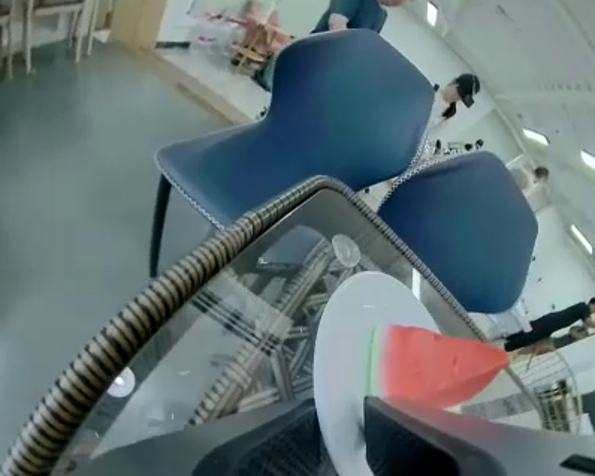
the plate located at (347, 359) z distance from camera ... 9.8 cm
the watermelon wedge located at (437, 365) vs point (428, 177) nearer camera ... The watermelon wedge located at (437, 365)
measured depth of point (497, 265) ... 39.4 cm
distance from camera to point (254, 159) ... 55.2 cm
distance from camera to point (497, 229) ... 38.6 cm
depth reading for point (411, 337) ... 10.5 cm
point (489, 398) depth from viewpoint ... 14.9 cm
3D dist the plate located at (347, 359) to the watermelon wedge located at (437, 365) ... 5.0 cm
